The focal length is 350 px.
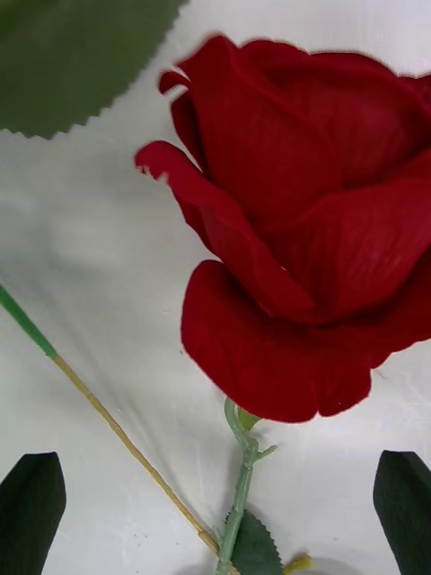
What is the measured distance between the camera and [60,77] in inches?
4.64

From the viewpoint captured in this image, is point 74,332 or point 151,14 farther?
point 74,332

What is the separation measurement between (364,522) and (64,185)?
7.54 inches

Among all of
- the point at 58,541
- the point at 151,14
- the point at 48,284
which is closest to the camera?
the point at 151,14

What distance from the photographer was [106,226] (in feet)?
0.435

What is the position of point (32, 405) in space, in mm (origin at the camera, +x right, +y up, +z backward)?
(-86, -57, -170)

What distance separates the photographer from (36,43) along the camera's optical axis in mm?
115

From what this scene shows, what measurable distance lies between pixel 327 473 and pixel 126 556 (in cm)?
12.8

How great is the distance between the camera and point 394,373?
132 millimetres

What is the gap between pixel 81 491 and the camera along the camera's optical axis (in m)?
0.184

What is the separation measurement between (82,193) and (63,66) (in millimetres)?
41

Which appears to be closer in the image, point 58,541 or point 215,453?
point 215,453

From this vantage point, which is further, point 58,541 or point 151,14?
point 58,541

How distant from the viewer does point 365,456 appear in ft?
0.479

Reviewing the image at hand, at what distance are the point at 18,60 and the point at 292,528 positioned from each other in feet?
0.733

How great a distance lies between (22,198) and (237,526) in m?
0.174

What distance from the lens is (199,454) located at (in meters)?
0.161

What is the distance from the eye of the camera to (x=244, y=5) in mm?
102

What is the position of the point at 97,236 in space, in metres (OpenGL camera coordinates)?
(-0.043, 0.020, -0.134)

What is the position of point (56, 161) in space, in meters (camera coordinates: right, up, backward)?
(-0.056, 0.046, -0.127)

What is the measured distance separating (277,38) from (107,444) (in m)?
0.178

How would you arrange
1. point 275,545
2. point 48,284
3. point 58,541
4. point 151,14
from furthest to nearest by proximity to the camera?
point 58,541 > point 275,545 > point 48,284 > point 151,14

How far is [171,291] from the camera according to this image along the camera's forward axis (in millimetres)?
137
